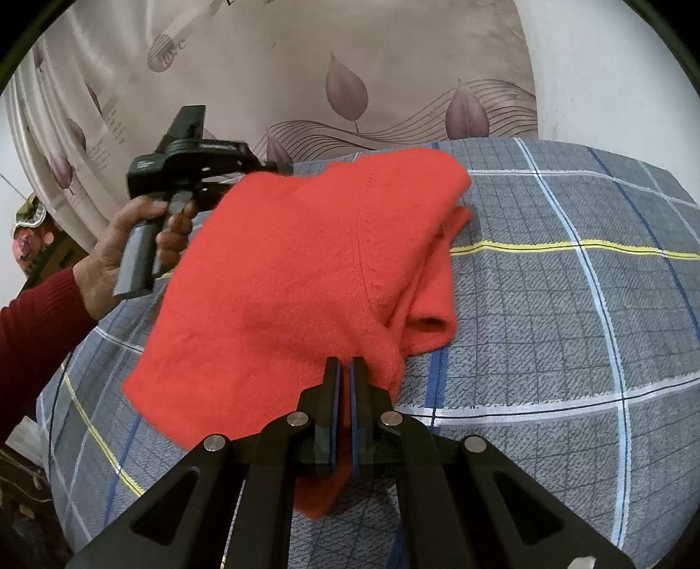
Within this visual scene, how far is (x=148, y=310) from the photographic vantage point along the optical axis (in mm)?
258

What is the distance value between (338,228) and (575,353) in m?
0.146

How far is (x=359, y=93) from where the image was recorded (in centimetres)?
25.8

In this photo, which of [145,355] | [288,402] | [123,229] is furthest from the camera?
[123,229]

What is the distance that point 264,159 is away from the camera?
15.37 inches

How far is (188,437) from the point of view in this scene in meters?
0.112

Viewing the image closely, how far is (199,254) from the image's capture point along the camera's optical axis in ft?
0.541

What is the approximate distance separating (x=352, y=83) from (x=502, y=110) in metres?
0.185

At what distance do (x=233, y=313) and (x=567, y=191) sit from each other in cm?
28.7

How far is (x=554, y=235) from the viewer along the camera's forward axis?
0.496ft

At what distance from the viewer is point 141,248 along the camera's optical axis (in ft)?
0.607

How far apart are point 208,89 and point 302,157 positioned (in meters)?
0.205

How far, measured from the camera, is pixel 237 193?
0.197 m

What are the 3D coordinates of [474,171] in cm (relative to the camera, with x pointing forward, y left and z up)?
(22.5, -12.4, 12.3)

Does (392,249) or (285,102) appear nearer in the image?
(392,249)

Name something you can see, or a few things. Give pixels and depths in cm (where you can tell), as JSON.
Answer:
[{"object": "white wall", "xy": [613, 79]}, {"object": "red sweater", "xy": [297, 272], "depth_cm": 13.8}, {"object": "grey plaid blanket", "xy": [546, 306], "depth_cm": 12.3}, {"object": "beige curtain", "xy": [393, 65]}]

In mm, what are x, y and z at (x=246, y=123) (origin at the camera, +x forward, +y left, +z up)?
(336, 159, 271)

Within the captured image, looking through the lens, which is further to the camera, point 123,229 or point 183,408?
point 123,229
